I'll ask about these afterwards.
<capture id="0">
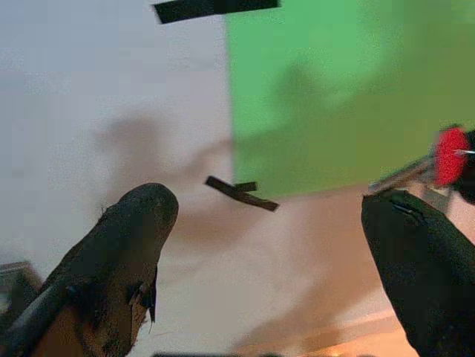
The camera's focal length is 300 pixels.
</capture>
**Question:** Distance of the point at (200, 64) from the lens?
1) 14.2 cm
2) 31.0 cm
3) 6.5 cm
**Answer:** 2

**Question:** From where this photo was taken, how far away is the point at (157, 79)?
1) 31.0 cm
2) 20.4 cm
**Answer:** 1

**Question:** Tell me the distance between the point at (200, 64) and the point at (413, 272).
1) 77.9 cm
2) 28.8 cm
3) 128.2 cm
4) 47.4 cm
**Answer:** 2

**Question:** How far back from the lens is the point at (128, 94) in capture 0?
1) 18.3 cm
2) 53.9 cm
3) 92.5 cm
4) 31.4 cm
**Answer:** 4

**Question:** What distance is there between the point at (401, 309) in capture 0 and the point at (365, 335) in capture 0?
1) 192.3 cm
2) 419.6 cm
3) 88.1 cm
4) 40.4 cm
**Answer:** 3

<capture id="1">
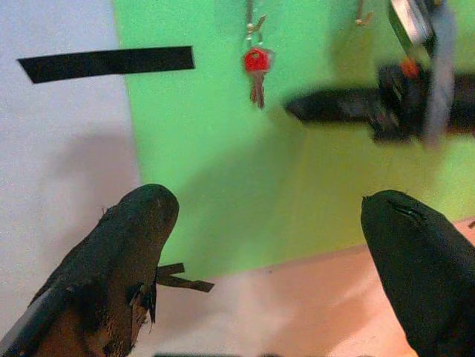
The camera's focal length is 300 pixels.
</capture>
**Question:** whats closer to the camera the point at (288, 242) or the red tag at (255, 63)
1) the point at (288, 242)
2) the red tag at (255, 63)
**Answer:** 2

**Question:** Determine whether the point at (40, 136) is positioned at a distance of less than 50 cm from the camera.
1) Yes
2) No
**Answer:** 1

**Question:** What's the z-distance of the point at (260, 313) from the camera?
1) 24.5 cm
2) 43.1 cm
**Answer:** 2

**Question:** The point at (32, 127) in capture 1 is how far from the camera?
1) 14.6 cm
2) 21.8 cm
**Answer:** 2

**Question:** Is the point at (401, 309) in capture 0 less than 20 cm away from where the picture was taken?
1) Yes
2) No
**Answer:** 1

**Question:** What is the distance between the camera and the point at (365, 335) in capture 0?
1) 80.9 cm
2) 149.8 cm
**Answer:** 1

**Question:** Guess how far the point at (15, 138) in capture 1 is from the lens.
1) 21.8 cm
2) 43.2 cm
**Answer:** 1

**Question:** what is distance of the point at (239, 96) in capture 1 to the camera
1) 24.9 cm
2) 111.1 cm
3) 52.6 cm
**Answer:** 1

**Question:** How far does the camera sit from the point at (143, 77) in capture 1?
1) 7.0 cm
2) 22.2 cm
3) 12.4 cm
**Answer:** 2

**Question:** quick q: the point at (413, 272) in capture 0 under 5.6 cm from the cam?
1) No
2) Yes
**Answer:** 1

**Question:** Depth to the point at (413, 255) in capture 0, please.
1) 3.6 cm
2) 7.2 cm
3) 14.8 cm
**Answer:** 2

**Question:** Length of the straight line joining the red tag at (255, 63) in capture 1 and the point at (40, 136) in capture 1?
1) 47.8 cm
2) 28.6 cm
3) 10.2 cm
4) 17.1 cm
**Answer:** 4

